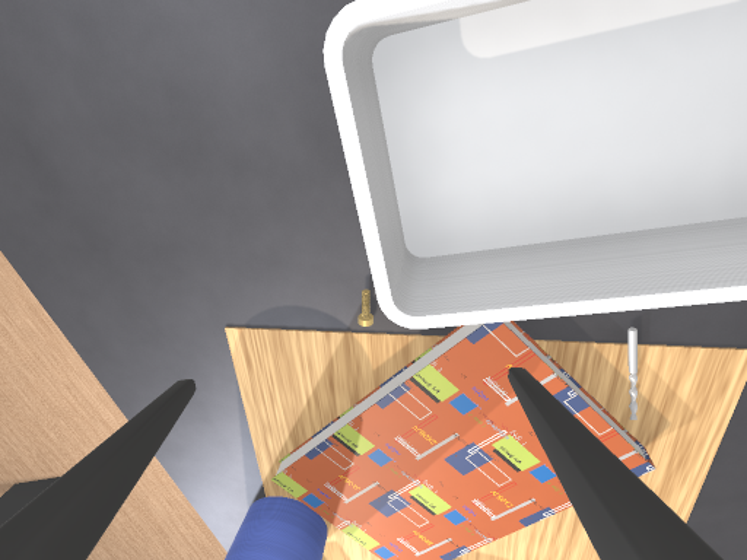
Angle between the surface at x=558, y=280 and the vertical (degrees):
0 degrees
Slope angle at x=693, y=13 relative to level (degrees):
0 degrees
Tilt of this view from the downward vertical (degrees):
28 degrees
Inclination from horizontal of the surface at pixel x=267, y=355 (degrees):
0 degrees
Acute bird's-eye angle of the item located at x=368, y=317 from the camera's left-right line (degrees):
89 degrees
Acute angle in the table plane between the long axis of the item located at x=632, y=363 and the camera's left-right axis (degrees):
75 degrees
